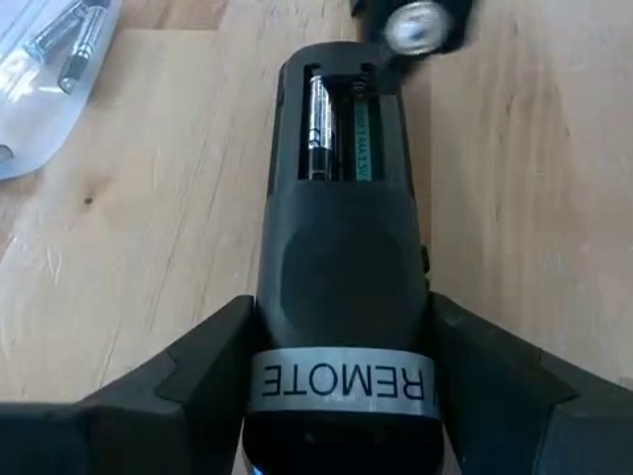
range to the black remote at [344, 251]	9.9 centimeters.
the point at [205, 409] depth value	6.8 centimeters.
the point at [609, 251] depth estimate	12.4 centimeters.
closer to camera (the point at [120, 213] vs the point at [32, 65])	The point at [120, 213].
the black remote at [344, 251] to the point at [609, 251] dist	8.1 centimeters.
